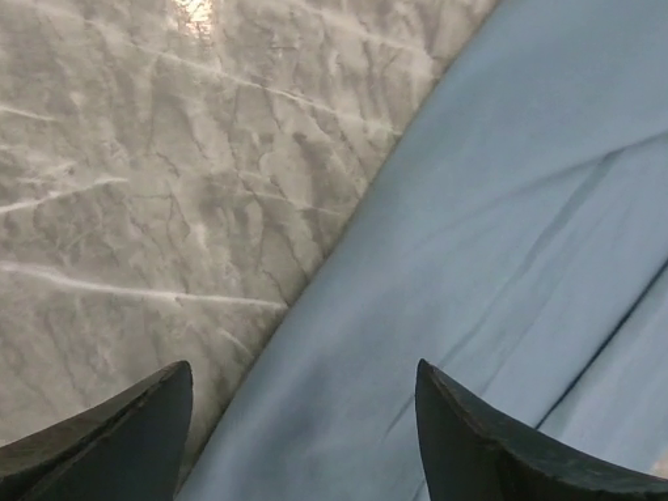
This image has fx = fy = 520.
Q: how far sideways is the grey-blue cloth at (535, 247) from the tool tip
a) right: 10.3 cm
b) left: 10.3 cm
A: a
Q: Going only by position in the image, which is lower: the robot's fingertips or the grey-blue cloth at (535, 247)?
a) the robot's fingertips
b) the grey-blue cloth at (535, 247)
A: a
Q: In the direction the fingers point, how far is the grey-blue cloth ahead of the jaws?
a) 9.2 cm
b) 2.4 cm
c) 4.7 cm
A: a
